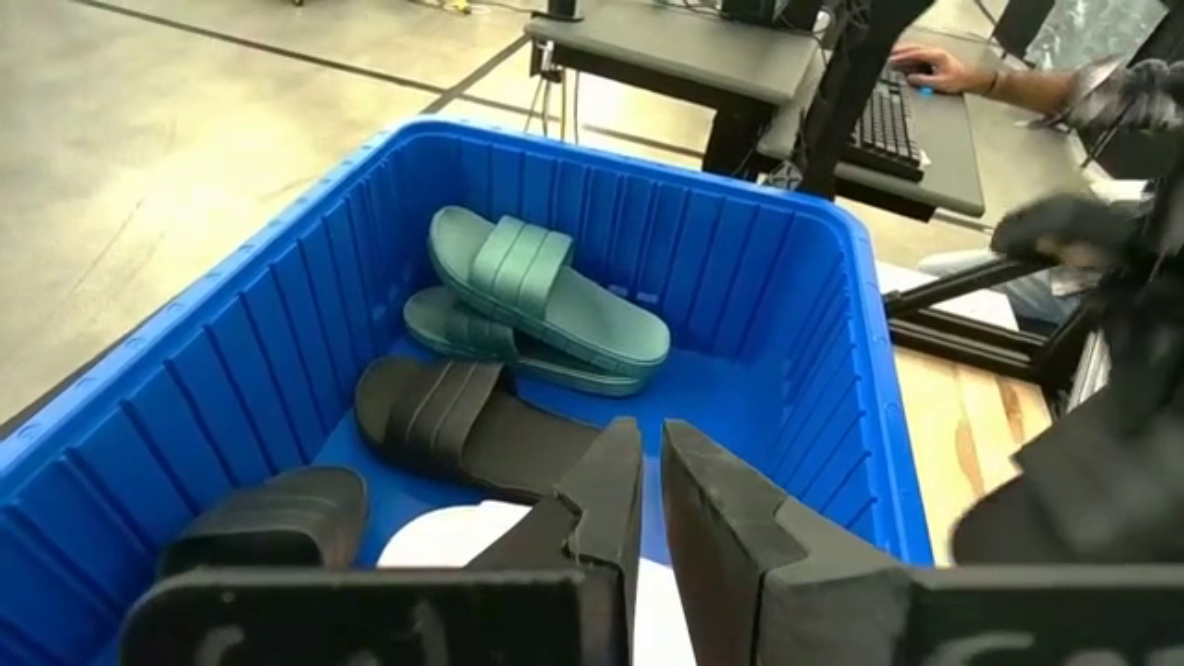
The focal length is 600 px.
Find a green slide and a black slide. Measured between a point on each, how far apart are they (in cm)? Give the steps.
Green slide: pixel (504, 259), depth ≈ 54.6 cm
Black slide: pixel (450, 426), depth ≈ 47.7 cm
Gap across the image ≈ 14.5 cm
Depth gap = 54.6 − 47.7 = 6.9 cm
Total distance = √(gap across the image² + depth gap²) = √(14.5² + 6.9²) = 16.1 cm
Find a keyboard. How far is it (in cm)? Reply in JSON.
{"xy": [881, 148], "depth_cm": 89.9}
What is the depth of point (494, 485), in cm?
48.3
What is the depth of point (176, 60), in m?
2.76
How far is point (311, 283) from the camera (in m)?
0.45
